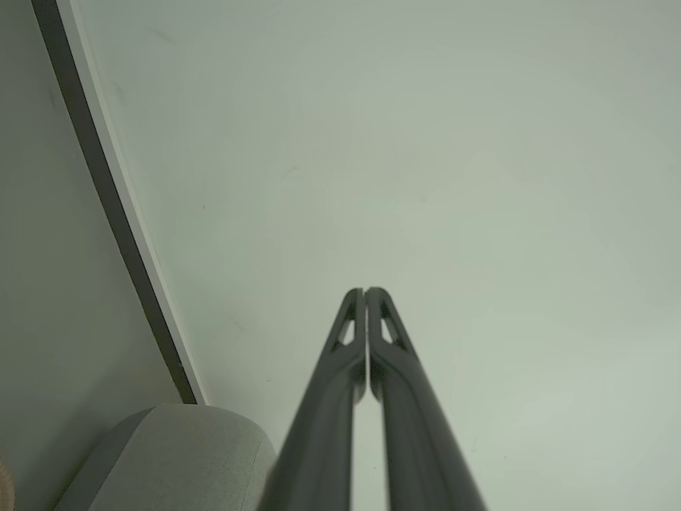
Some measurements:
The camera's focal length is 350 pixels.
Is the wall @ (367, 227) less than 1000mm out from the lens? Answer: yes
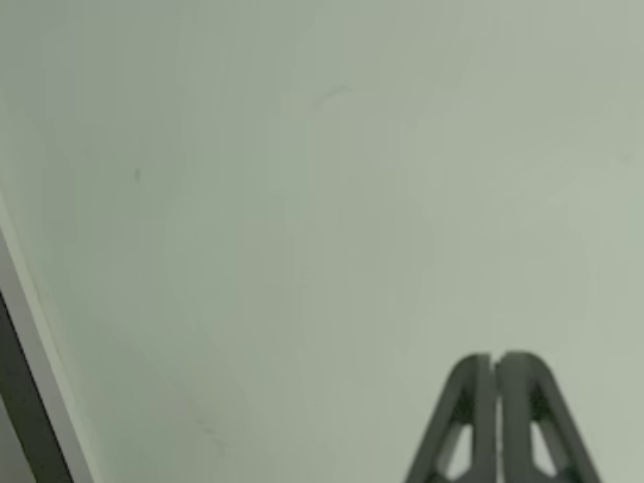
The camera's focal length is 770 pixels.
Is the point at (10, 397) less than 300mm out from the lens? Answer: no
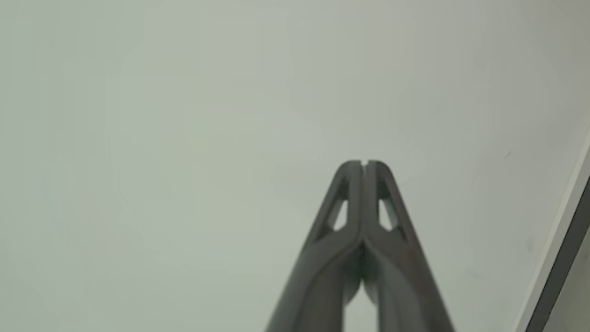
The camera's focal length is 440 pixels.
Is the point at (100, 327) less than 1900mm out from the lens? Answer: yes
